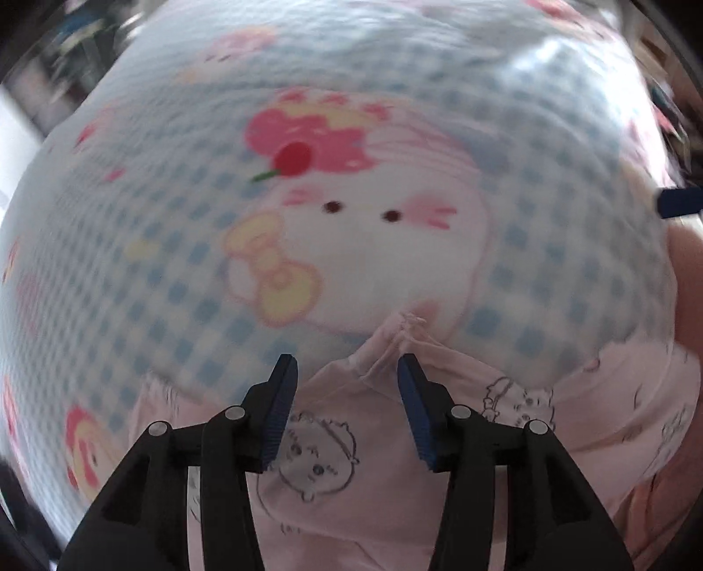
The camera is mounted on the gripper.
Measured from the camera, the blue-and-white checked blanket near (145, 281) is 16.0 cm away.
Measured from the camera, pixel (417, 154) is 16.5 cm away.
Measured from the camera, pixel (283, 159) is 17.8 cm away.
Measured from the camera, pixel (123, 239) is 17.7 cm away.
